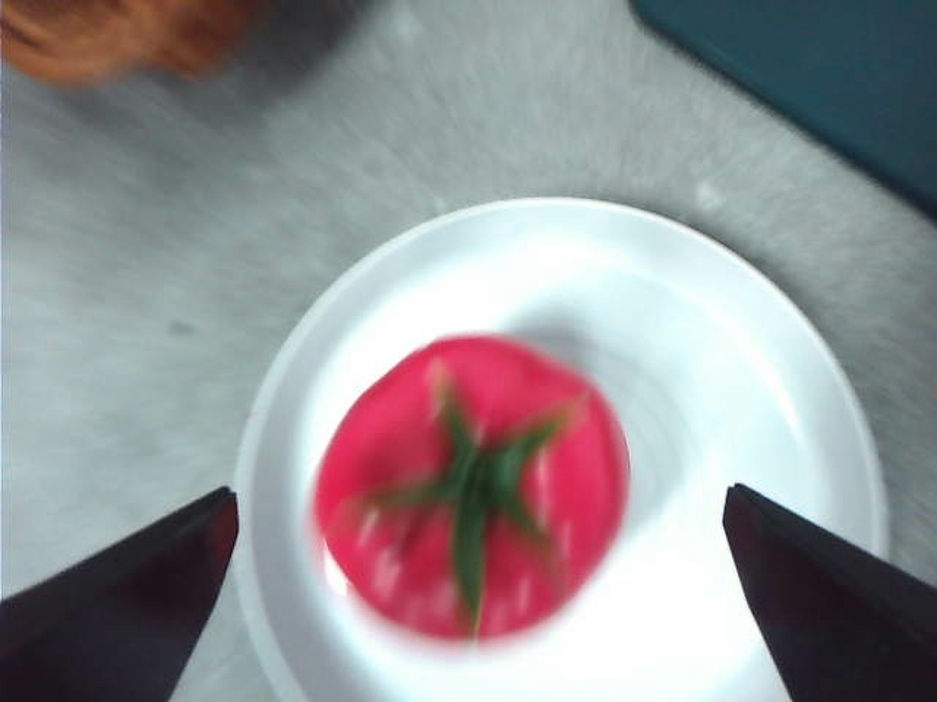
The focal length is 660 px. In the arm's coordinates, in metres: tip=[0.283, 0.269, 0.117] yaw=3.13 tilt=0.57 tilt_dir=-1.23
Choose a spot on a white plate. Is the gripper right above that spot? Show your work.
White plate: pixel (726, 391)
Going straight down, the gripper lands at: (508, 499)
Offset right in the image: about 0.056 m
Offset up in the image: about 0.030 m
Image right, in the arm's axes = (cos(yaw), sin(yaw)) = (cos(3.13), sin(3.13)) = (-1.000, 0.012)
Image up, in the arm's axes = (-sin(yaw), cos(yaw)) = (-0.012, -1.000)
Move = offset right * image right + offset up * image up = 0.056 * (-1.000, 0.012) + 0.030 * (-0.012, -1.000) = (-0.056, -0.029) m
Target = tip + move = (0.283, 0.269) + (-0.056, -0.029) = (0.227, 0.240) m
Distance to move = sqrt((-0.056)^2 + (-0.029)^2) = 0.063 m
Lined up (within 0.02 m)? 0.063 >= 0.02, so no
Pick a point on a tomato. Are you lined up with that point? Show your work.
Tomato: pixel (473, 486)
Going straight down, the gripper lands at: (508, 499)
Offset right in the image: about -0.009 m
Offset up in the image: about 0.003 m
Image right, in the arm's axes = (cos(yaw), sin(yaw)) = (cos(3.13), sin(3.13)) = (-1.000, 0.012)
Image up, in the arm's axes = (-sin(yaw), cos(yaw)) = (-0.012, -1.000)
Move = offset right * image right + offset up * image up = -0.009 * (-1.000, 0.012) + 0.003 * (-0.012, -1.000) = (0.009, -0.003) m
Target = tip + move = (0.283, 0.269) + (0.009, -0.003) = (0.292, 0.266) m
Distance to move = sqrt(0.009^2 + (-0.003)^2) = 0.009 m
Lined up (within 0.02 m)? 0.009 < 0.02, so yes
